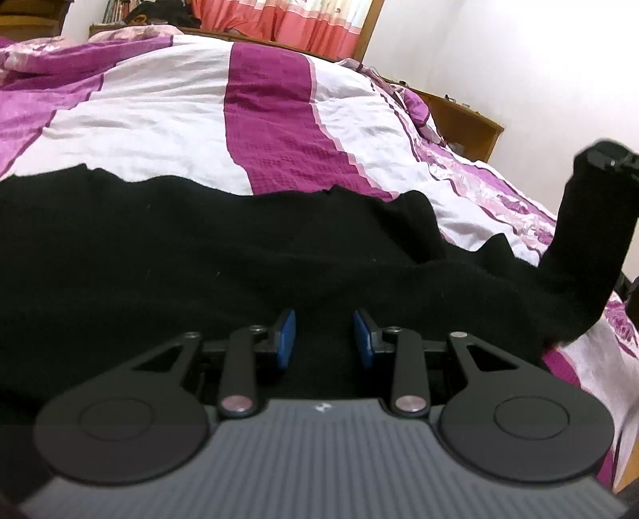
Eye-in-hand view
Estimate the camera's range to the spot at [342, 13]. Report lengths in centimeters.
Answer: 204.9 cm
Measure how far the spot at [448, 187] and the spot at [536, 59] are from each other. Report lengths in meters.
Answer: 2.051 m
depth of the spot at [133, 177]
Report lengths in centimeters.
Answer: 22.7 cm
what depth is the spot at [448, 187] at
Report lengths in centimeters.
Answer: 50.9 cm
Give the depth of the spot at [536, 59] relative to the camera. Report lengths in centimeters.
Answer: 143.3 cm
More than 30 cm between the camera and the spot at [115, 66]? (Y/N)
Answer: Y
